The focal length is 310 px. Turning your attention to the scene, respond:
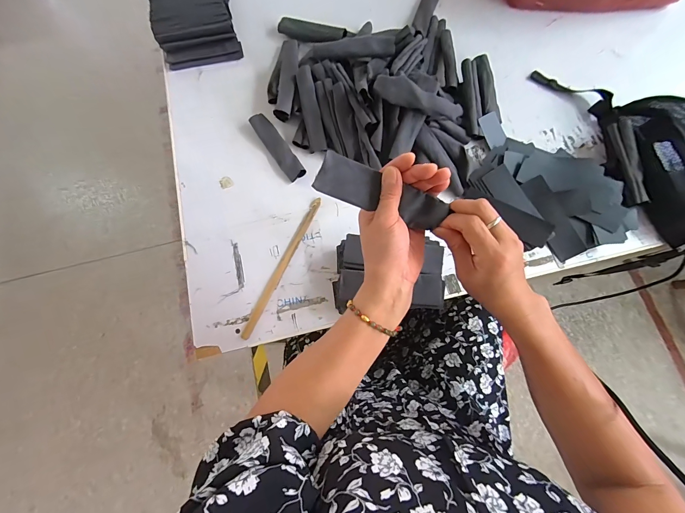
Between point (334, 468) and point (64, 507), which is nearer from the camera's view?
point (334, 468)

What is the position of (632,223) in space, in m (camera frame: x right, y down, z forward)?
(0.493, -0.057, 0.527)

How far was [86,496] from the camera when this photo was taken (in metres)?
1.157

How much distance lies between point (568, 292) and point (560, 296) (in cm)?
3.7

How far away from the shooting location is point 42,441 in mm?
1210

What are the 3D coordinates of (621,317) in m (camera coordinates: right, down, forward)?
(1.133, 0.248, 1.259)

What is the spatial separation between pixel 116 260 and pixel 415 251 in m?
1.562

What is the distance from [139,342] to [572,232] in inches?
58.98

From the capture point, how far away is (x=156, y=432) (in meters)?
1.171

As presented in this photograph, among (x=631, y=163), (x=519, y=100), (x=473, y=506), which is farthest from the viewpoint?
(x=519, y=100)

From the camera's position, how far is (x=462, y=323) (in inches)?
23.22

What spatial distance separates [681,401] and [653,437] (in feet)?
0.581

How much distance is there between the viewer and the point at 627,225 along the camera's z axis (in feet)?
1.729

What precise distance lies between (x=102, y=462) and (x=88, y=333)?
0.488 metres

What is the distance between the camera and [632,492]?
0.990 ft

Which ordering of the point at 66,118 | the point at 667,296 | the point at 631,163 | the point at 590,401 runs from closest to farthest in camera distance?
1. the point at 590,401
2. the point at 631,163
3. the point at 667,296
4. the point at 66,118

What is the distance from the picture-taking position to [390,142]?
53.9 centimetres

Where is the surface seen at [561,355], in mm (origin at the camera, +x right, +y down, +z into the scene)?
(229, 104, 325)

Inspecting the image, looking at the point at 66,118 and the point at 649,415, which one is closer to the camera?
the point at 649,415

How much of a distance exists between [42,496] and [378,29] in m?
1.905

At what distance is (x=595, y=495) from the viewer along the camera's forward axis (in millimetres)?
328

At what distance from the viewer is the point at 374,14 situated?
2.230 feet

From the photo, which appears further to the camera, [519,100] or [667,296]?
[667,296]
